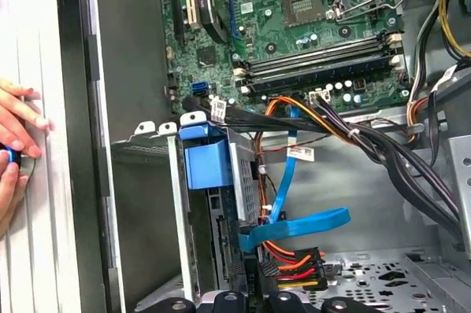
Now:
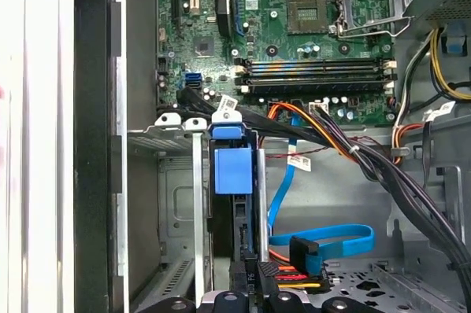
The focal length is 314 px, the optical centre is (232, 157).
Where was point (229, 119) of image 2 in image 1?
[195, 120]
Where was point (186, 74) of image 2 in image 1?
[193, 84]
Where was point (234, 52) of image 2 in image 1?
[234, 56]
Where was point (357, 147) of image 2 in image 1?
[356, 130]
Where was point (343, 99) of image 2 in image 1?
[347, 83]
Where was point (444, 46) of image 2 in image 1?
[463, 5]
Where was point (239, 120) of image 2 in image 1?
[204, 119]
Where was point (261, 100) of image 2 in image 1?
[264, 97]
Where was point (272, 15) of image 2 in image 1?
[267, 13]
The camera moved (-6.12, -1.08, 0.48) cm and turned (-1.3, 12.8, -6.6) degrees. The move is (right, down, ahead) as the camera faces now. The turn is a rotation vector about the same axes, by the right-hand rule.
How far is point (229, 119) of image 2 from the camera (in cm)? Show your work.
Match in image 1: (195, 120)
Lens distortion: small
Corrected for the turn = (195, 120) rotated by (1.3, -12.8, 6.6) degrees = (126, 102)
Shift in x = 126 - 229 = -103 px
Pixels from centre = 126 - 232 = -106 px
Depth = (focal length * move right - pixels from centre * move ahead) / shift = (314 * (-6.12) - (-106) * 0.48) / (-103) = (-1921.68 - (-50.88)) / (-103) = -1870.8 / (-103) = 18.2 cm
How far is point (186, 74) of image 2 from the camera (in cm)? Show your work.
Match in image 1: (193, 84)
Lens distortion: small
Corrected for the turn = (193, 84) rotated by (1.3, -12.8, 6.6) degrees = (128, 64)
Shift in x = 128 - 186 = -58 px
Pixels from centre = 128 - 232 = -104 px
Depth = (focal length * move right - pixels from centre * move ahead) / shift = (314 * (-6.12) - (-104) * 0.48) / (-58) = (-1921.68 - (-49.92)) / (-58) = -1871.76 / (-58) = 32.3 cm
